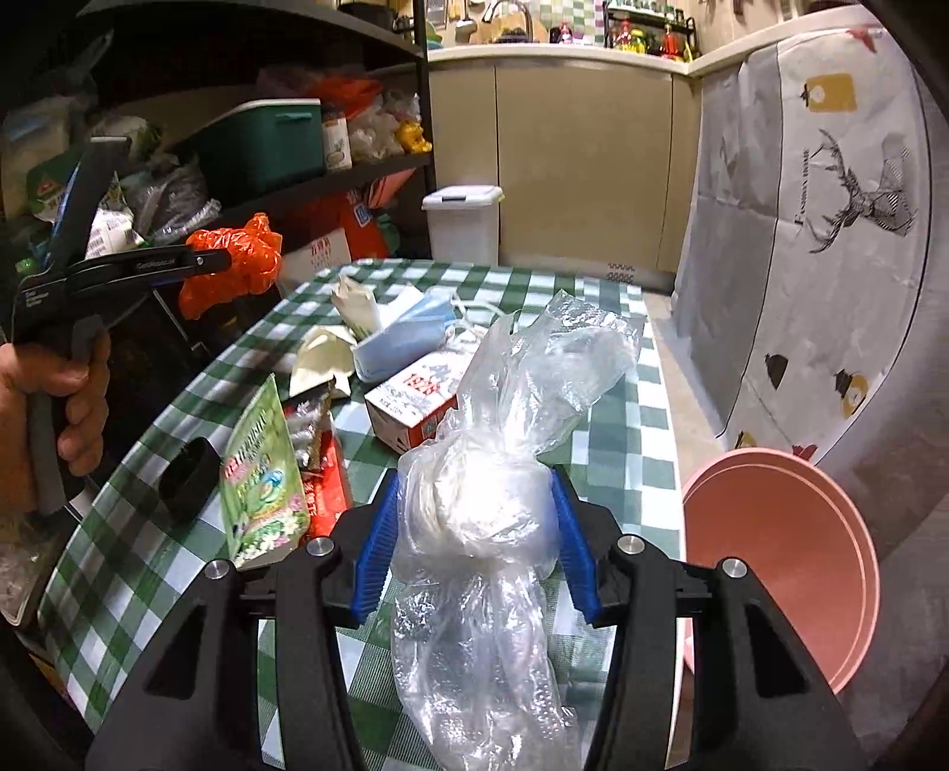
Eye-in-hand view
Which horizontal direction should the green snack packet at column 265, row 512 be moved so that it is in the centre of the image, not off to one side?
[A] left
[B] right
[B] right
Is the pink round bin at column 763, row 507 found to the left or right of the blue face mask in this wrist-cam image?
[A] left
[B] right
[B] right
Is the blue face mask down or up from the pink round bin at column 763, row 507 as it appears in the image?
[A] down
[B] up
[B] up
